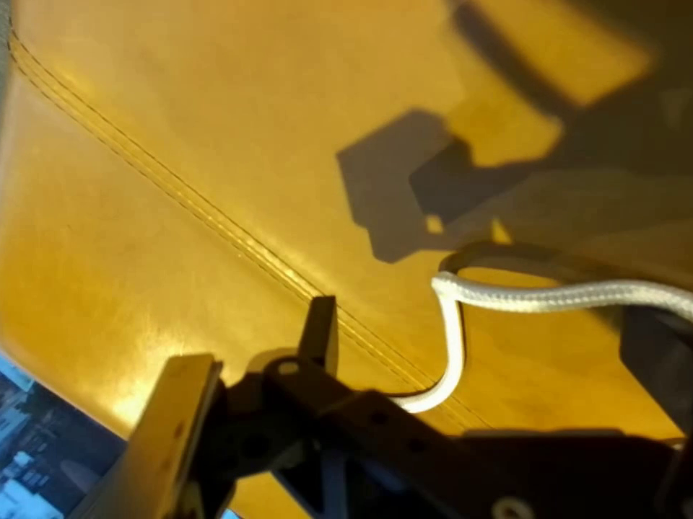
hey which is further back, the tan leather chair located at x=238, y=123 or pixel x=138, y=447
the tan leather chair located at x=238, y=123
the camera and pixel x=683, y=333 more than 7 centimeters apart?
yes
Guess how far pixel x=206, y=191 is from the lens. No need to be exact.
21 centimeters
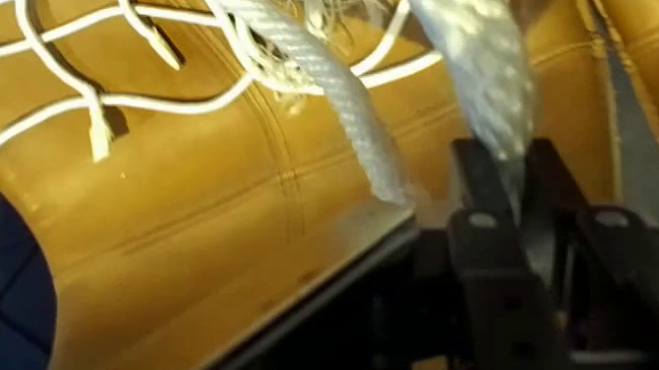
hey which is further back, pixel x=348, y=261 or pixel x=335, y=25
pixel x=335, y=25
the camera and pixel x=244, y=126 more than 62 centimeters apart?
no
Guess how far pixel x=651, y=99 is from the lens. No need to be exact.
34 centimeters
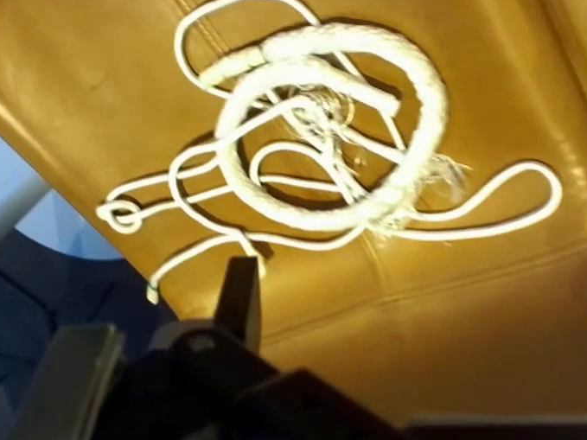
hey which is further back, the tan leather chair located at x=503, y=66 or pixel x=298, y=271
pixel x=298, y=271
the camera and pixel x=82, y=30 more than 21 centimeters apart?
yes
Guess how far pixel x=336, y=74 is from the lens. No need to be exact.
45 centimeters
